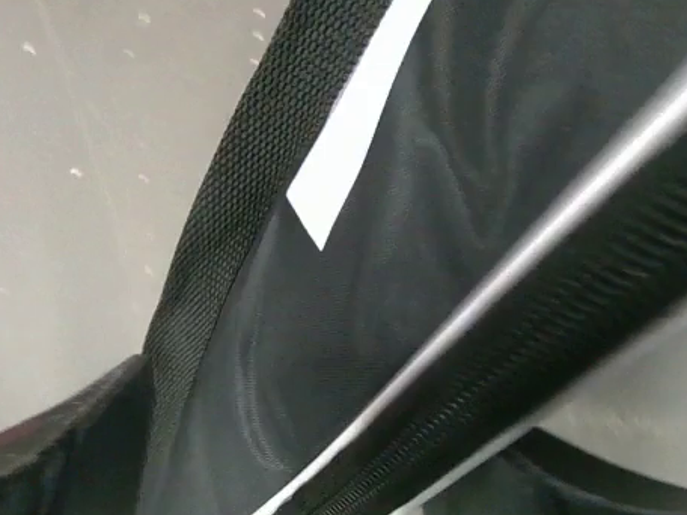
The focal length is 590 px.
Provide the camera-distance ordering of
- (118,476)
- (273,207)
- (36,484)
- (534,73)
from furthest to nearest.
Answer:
(273,207), (534,73), (118,476), (36,484)

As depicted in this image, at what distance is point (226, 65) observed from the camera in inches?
10.25

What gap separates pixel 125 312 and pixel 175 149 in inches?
3.85

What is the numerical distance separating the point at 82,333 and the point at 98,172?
9.9 cm

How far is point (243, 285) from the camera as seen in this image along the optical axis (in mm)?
195

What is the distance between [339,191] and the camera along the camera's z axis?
193mm

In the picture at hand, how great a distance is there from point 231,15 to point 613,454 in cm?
22.2

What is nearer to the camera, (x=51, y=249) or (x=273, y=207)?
(x=273, y=207)

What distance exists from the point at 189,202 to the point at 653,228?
0.773 feet

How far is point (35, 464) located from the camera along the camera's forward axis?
0.077m

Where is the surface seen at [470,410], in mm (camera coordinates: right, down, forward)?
(20, 24, 95)

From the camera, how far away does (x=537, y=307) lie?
0.276 ft

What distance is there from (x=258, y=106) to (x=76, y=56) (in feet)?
0.672

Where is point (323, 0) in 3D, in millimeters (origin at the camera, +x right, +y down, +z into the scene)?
(-6, -72, 169)

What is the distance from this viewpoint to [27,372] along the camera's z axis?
1.279ft

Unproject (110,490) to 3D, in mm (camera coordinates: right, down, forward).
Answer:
(-44, 44, 105)

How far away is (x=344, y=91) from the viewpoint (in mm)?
181

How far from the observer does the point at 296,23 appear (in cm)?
17.1

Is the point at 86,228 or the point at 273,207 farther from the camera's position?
the point at 86,228

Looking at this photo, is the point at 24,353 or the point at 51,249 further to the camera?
the point at 24,353

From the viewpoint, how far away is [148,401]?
5.33 inches

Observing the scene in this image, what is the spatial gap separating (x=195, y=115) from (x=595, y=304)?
0.231 meters

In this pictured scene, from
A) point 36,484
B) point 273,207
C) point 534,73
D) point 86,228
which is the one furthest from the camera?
point 86,228
